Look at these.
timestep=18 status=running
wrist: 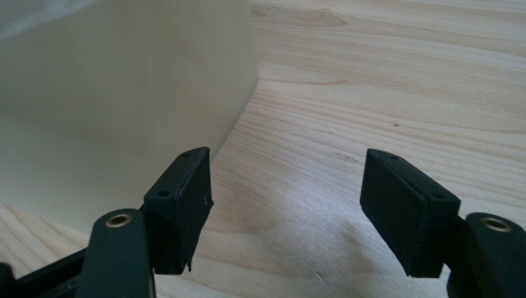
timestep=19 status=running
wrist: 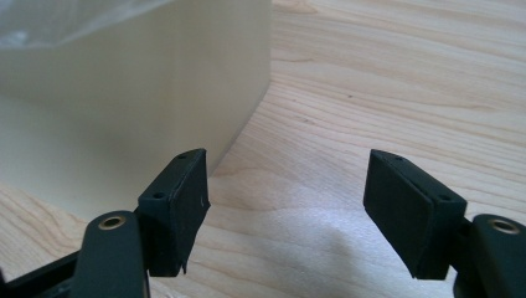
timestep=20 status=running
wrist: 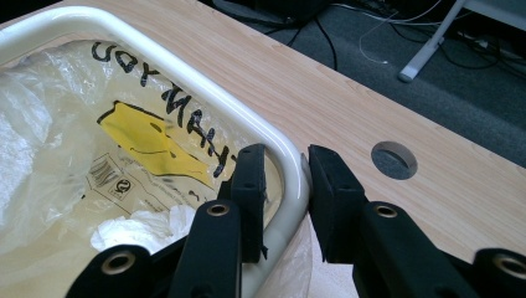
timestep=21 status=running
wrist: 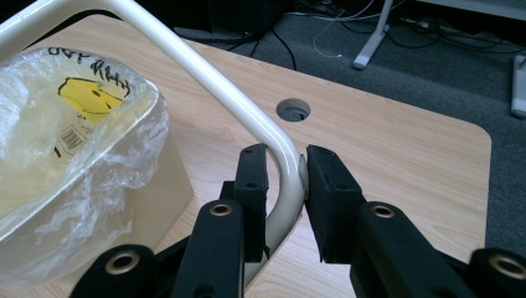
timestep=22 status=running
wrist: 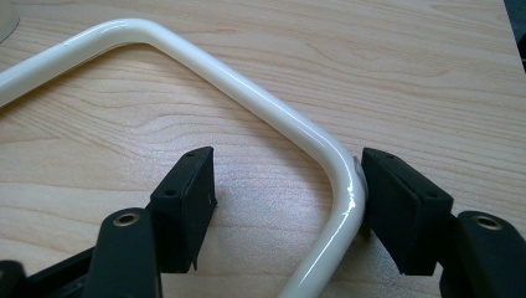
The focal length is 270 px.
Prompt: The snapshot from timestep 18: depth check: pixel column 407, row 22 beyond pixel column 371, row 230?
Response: yes

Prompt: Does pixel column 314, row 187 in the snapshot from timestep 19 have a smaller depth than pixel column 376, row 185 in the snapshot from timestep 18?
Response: no

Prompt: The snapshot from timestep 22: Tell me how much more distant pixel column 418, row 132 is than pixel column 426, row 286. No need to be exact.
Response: 4 cm

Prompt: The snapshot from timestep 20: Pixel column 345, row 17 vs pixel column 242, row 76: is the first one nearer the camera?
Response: no

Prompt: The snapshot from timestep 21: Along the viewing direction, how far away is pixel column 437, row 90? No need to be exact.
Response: 133 cm

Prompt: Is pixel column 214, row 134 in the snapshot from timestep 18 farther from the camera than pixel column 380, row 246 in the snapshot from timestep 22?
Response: yes

